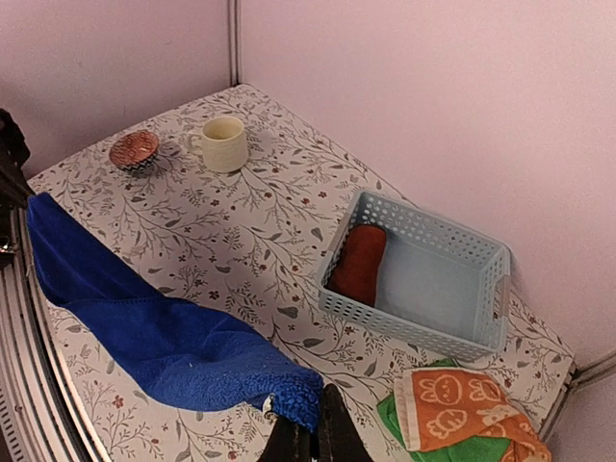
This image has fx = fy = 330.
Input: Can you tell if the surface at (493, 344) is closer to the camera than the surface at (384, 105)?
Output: Yes.
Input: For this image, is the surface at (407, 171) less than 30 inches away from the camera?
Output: Yes.
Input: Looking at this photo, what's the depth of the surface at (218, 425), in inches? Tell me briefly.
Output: 14.7 inches, roughly.
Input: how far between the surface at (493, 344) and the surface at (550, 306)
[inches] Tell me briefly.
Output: I get 7.5 inches.
